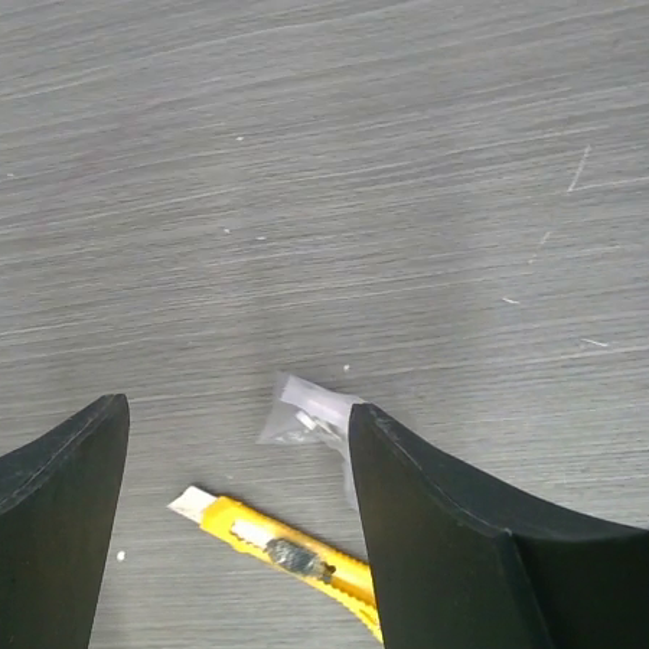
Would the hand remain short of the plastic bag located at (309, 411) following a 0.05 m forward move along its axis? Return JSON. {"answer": true}
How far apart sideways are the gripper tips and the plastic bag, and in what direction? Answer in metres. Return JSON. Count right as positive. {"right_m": 0.038}
